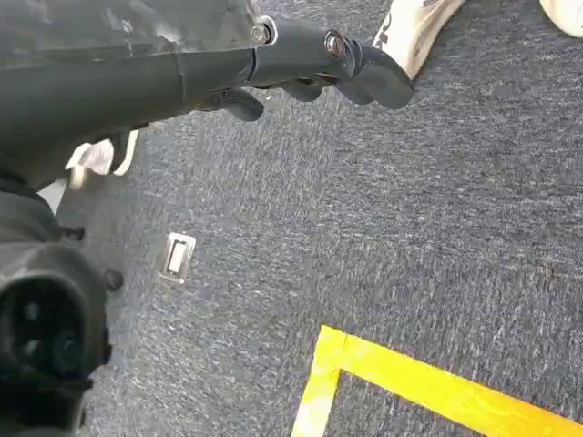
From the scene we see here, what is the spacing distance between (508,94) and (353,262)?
1.312 ft

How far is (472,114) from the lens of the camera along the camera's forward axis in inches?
26.73

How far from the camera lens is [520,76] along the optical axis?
0.64 meters

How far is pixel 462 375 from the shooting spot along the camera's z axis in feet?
1.93

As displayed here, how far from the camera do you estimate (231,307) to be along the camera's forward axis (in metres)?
0.94

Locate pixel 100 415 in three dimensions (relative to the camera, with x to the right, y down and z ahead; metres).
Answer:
(-0.560, 0.580, 1.178)

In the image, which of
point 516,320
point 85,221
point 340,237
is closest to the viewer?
point 516,320

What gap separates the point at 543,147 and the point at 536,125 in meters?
0.04

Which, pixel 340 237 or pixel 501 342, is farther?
pixel 340 237

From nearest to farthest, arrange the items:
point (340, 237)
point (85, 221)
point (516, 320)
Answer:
point (516, 320) → point (340, 237) → point (85, 221)

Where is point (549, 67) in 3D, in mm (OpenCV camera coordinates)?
(418, -244, 616)

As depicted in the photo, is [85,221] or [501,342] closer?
[501,342]

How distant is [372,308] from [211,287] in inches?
17.85

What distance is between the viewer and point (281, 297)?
851 mm

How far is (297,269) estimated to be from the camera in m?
0.84

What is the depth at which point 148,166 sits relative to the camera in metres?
1.35

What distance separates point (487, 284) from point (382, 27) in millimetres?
535

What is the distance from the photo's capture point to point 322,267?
801mm

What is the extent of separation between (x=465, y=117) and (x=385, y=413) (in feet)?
1.73

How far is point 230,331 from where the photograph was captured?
923 mm

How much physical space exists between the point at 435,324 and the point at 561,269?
20.2 centimetres

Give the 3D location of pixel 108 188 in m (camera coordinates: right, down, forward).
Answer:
(-0.675, -0.110, 1.495)
